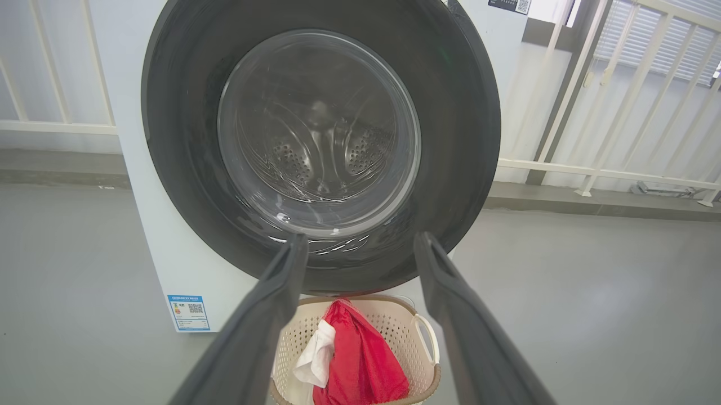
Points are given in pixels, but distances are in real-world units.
Input: I'm wondering how far pixel (156, 106) is from pixel (61, 93). Tell me briefly.
Output: Best guess: 46.7 inches.
Input: Please tell me the depth of pixel (553, 374) as seen from the camera. Tell me briefly.
Output: Estimated at 24.2 inches.
Input: Order pixel (375, 191) and pixel (145, 268) by distance to the camera: which is closest? Tell me briefly.
Output: That's pixel (375, 191).
Input: How much distance separates the camera from pixel (378, 37)? Tell me briefly.
Output: Close to 13.3 inches.
Input: Need depth of pixel (61, 93) from the camera. Tell me briefly.
Output: Roughly 40.7 inches from the viewpoint.
Input: Range to pixel (54, 276)? Tell me briefly.
Output: About 28.4 inches from the camera.
Input: is the camera less than 6 inches away from pixel (156, 106)
Yes or no?
Output: no
